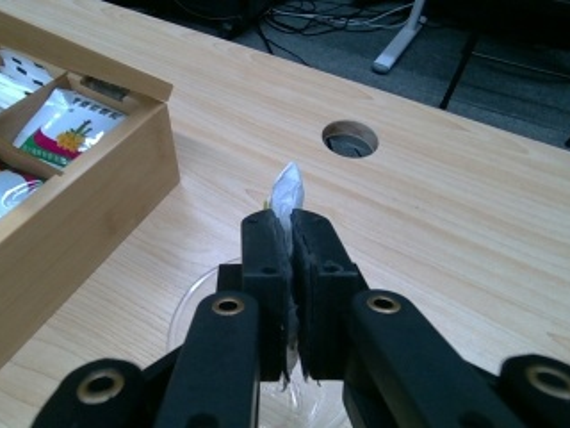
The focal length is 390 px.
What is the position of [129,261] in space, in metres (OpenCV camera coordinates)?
(-0.105, 0.032, 0.252)

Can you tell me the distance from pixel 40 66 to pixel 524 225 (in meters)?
0.38

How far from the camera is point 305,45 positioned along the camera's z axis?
5.623 feet

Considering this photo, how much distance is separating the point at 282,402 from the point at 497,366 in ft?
0.42

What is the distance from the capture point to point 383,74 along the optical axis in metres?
1.62

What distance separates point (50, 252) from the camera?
202 mm

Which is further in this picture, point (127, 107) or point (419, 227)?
point (419, 227)

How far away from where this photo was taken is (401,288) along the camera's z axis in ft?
0.86

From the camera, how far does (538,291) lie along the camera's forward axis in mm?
273

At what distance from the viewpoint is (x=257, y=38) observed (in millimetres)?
1709

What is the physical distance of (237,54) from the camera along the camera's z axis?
1.378 feet

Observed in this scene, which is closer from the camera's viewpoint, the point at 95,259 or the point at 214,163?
the point at 95,259

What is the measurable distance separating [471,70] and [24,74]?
70.61 inches

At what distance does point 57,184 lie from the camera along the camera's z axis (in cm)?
19.4

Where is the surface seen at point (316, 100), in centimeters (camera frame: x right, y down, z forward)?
(2.9, -11.0, 38.0)

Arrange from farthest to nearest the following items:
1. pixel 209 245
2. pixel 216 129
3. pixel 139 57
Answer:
pixel 139 57 > pixel 216 129 > pixel 209 245

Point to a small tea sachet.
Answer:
(287, 186)

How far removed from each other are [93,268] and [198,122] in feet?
0.54
